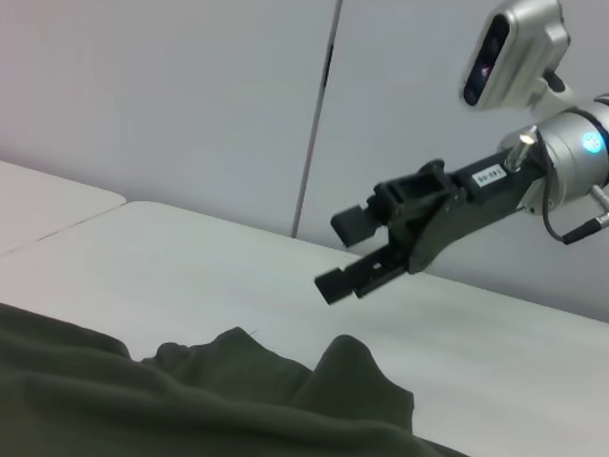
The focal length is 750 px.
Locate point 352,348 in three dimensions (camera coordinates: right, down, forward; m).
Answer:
(0.032, 0.079, 0.497)

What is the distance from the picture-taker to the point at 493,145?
0.743 meters

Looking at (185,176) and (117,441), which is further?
(185,176)

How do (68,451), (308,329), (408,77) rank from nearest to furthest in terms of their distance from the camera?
1. (68,451)
2. (308,329)
3. (408,77)

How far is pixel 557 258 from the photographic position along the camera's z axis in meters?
0.756

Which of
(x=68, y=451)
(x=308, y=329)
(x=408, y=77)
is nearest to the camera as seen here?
(x=68, y=451)

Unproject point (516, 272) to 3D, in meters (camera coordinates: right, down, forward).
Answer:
(0.214, 0.045, 0.769)

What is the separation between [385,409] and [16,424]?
211 mm

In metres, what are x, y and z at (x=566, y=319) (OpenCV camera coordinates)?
(0.247, 0.086, 0.721)

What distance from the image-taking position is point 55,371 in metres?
0.431

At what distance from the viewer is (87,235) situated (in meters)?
0.699

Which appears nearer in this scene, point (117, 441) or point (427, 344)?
point (117, 441)

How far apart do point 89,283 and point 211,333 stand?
0.115 meters

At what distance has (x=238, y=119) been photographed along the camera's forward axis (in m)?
0.801

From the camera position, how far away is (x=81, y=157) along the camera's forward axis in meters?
0.858

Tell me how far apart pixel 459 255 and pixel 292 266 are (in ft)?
0.592

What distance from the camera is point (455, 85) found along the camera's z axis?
73.7 centimetres

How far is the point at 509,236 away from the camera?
0.762 m

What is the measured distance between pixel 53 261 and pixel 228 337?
186 millimetres

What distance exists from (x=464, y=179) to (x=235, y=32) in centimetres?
37.0

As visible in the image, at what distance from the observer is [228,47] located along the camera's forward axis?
0.784 meters

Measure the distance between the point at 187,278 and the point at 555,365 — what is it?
0.309 meters
